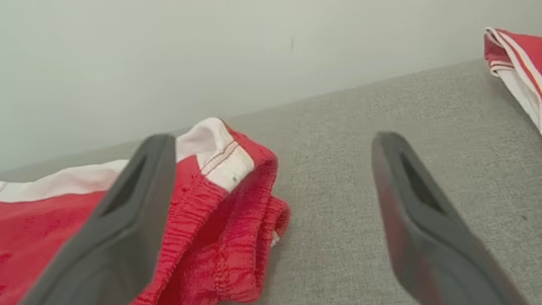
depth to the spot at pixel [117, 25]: 572 millimeters
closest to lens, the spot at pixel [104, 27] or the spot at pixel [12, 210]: the spot at pixel [12, 210]
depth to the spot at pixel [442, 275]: 77 millimeters
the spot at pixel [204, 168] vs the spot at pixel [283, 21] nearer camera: the spot at pixel [204, 168]
